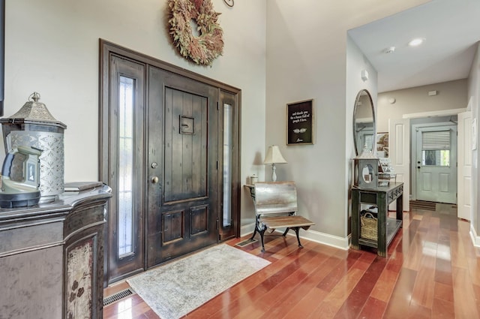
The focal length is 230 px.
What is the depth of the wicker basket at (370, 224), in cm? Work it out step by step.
Edge pixels: (369, 212), (368, 239)
Real span ≈ 33.3 cm
Span in the image = √((369 - 368)² + (239 - 212)²) = 27 px
Depth = focal length × real span / span in the image = 230 × 33.3 / 27 = 283.7 cm
